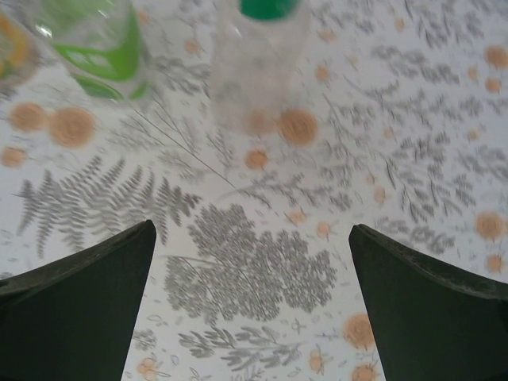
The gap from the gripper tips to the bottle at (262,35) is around 107 mm.
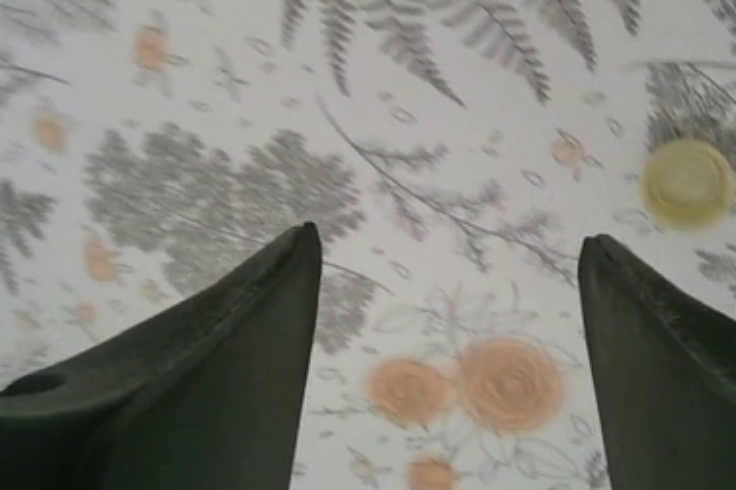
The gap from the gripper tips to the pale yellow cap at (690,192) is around 135 mm.
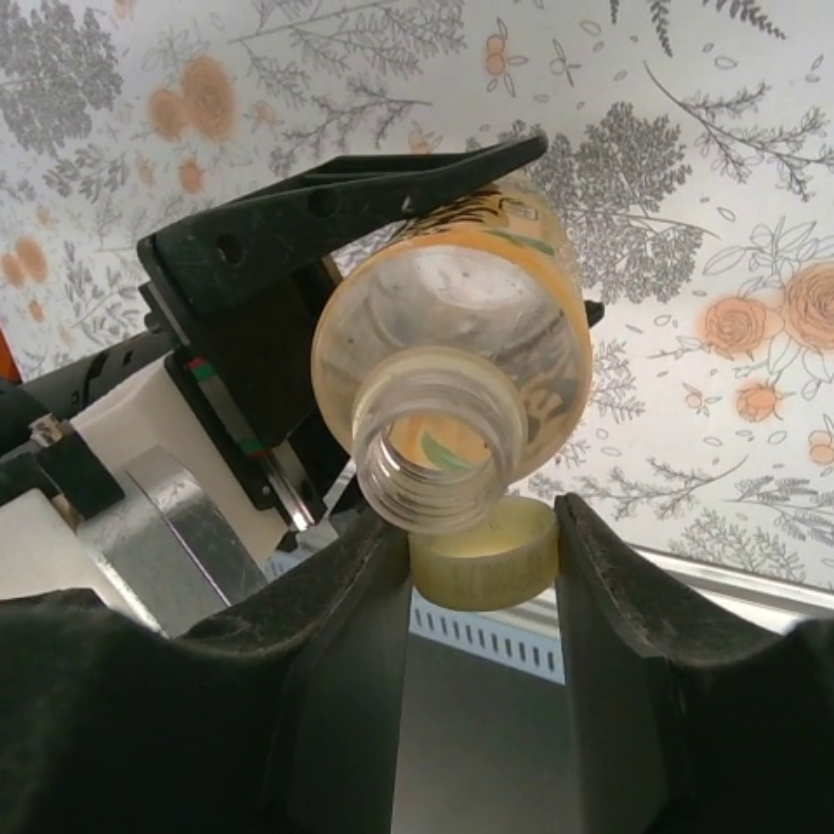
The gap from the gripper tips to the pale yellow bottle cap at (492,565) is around 24 mm.
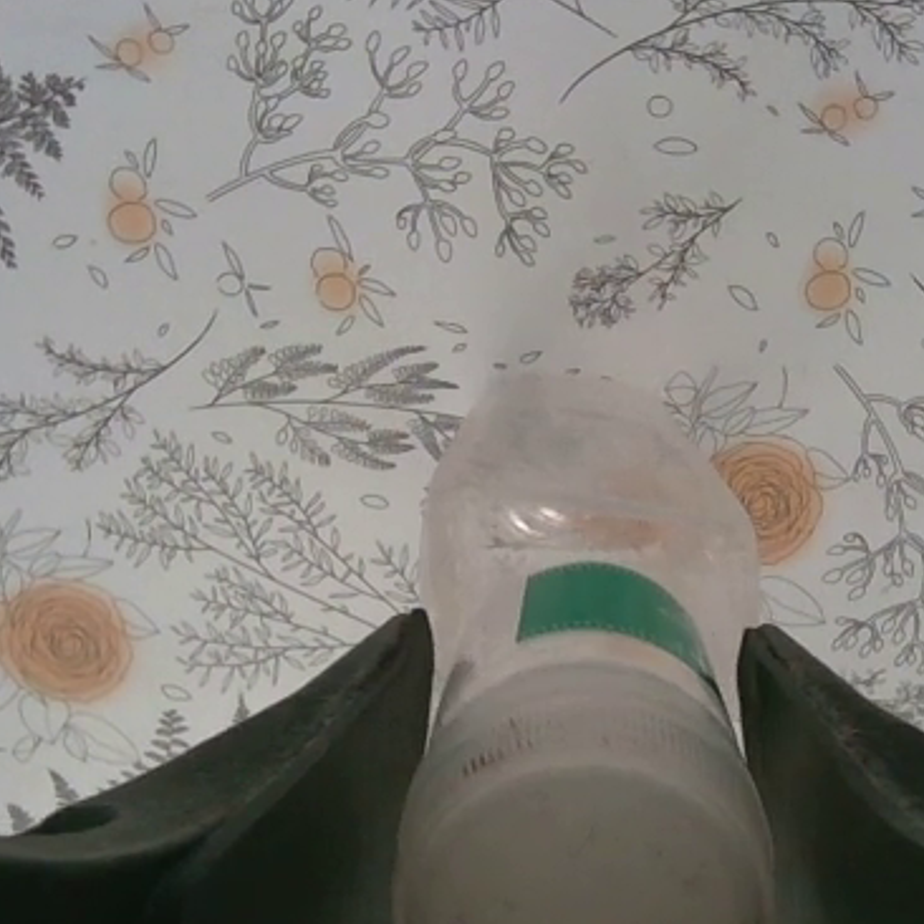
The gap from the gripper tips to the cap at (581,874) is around 49 mm.
